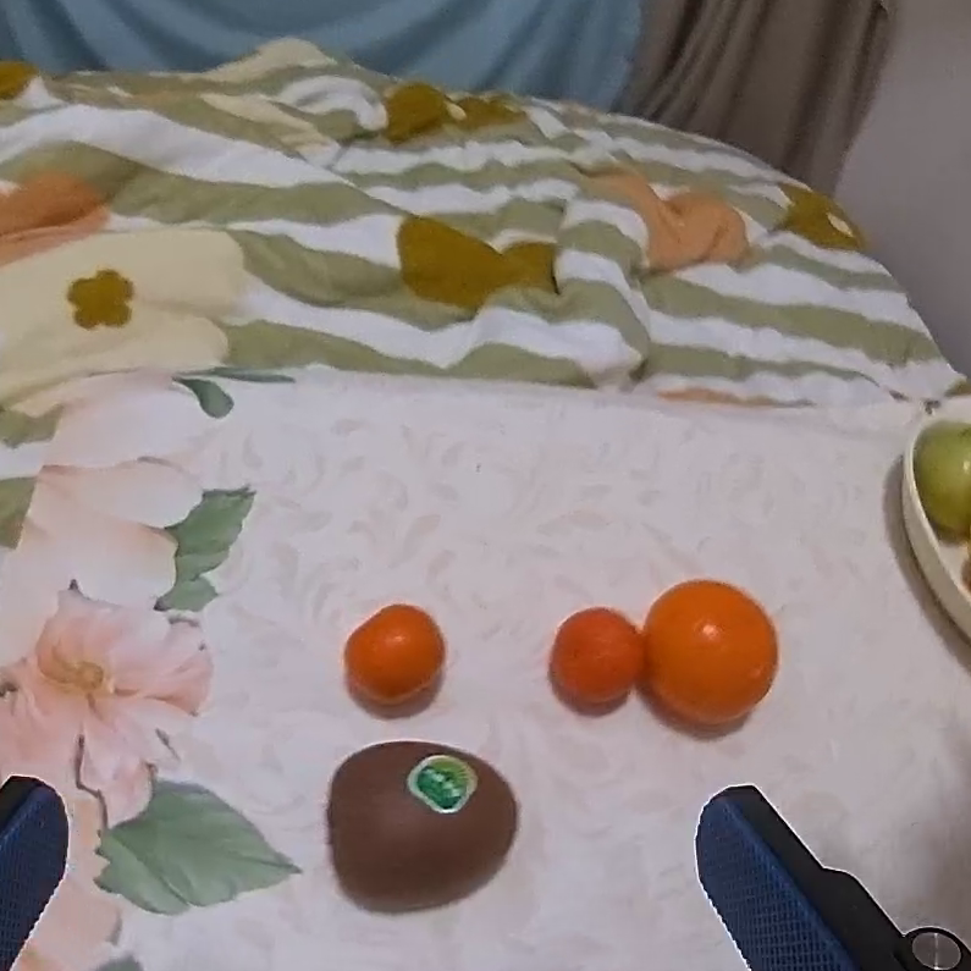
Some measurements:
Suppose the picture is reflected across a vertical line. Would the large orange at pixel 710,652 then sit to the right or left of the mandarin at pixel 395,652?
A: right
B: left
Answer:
B
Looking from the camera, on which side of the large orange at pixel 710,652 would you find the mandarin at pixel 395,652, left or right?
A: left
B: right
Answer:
A
